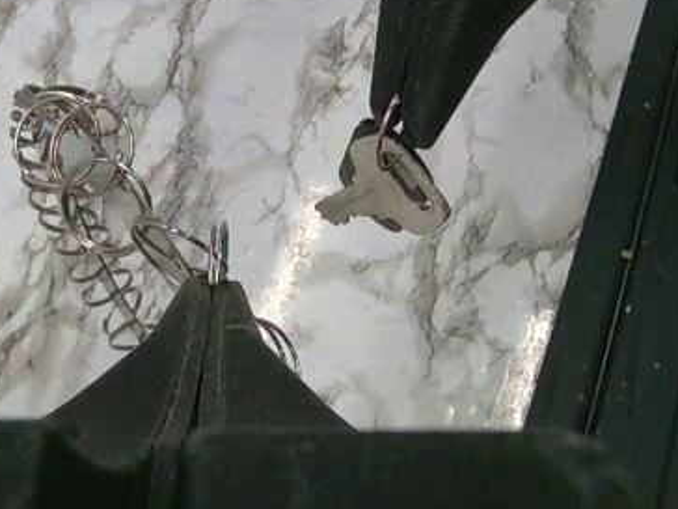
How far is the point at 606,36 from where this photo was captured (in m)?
0.567

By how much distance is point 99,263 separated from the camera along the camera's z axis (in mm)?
468

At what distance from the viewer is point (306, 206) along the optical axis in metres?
0.495

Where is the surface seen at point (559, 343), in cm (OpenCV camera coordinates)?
(13.4, 5.4, 47.3)

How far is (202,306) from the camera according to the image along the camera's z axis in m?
0.124

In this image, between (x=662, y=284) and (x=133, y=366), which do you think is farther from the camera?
(x=662, y=284)

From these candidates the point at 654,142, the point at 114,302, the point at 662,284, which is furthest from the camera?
the point at 654,142

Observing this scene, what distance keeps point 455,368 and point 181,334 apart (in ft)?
1.209

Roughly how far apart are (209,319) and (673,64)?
1.767ft

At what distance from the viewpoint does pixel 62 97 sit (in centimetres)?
49.7

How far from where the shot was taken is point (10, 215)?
1.561 feet

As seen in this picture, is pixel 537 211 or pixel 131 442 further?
pixel 537 211

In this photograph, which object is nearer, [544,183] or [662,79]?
[544,183]

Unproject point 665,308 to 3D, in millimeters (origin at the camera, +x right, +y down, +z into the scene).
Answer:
(202, 33, 486)

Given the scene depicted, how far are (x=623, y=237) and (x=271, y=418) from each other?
466 millimetres

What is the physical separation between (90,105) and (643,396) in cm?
40.6

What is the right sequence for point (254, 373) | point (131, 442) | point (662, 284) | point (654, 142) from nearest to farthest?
point (131, 442) → point (254, 373) → point (662, 284) → point (654, 142)

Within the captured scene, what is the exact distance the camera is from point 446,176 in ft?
1.679

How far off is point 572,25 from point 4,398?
0.483 meters

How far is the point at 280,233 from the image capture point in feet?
1.593

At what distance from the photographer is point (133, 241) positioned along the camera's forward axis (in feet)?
1.550

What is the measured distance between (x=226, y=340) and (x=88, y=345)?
1.216 ft

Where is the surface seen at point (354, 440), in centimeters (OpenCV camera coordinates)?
(0.1, 0.8, 3.4)
